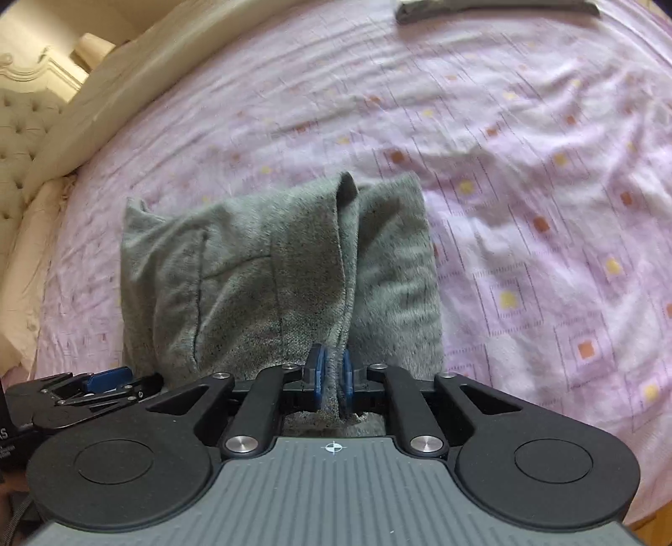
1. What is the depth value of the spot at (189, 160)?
About 368 millimetres from the camera.
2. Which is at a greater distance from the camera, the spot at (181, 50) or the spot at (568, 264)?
My answer is the spot at (181, 50).
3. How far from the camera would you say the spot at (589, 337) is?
Looks like 132 millimetres.
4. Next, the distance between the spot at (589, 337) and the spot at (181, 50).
Around 853 millimetres, point to point.
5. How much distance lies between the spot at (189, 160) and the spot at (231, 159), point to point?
approx 93 millimetres
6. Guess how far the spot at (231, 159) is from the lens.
325 millimetres.
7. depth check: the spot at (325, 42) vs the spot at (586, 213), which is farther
The spot at (325, 42) is farther.
